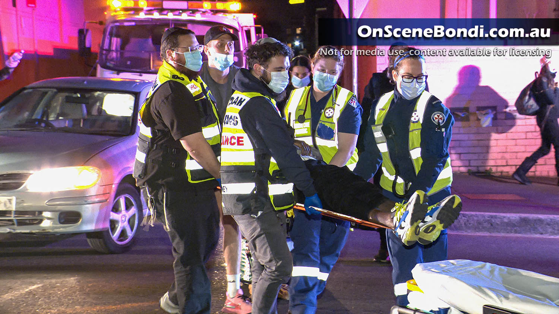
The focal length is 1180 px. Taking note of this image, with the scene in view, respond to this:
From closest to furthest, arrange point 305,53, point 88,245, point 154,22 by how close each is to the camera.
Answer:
1. point 88,245
2. point 154,22
3. point 305,53

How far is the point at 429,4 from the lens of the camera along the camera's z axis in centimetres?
2064

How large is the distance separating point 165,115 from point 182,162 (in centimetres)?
45

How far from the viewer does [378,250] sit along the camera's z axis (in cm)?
1208

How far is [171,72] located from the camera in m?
7.35

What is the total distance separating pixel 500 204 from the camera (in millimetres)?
15602

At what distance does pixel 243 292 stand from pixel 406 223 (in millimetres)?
4359

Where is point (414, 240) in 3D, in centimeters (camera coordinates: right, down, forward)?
(63, 40, 555)

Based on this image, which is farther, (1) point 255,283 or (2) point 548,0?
(2) point 548,0

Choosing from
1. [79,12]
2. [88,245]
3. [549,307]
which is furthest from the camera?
[79,12]

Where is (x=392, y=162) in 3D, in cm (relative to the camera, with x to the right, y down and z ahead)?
(72, 4, 751)

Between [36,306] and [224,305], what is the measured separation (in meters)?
1.41

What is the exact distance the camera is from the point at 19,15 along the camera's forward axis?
23.2 meters

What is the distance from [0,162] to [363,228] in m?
3.85

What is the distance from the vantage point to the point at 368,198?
628cm

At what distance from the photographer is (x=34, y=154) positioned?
10.9 meters

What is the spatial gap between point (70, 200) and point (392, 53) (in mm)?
3270

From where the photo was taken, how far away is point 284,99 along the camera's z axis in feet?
36.0

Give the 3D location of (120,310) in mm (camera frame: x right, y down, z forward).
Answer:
(-1179, 1138, 8750)

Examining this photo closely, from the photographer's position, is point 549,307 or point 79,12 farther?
point 79,12

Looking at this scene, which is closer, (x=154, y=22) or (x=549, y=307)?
(x=549, y=307)

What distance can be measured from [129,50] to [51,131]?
237 inches

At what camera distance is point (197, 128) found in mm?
7070
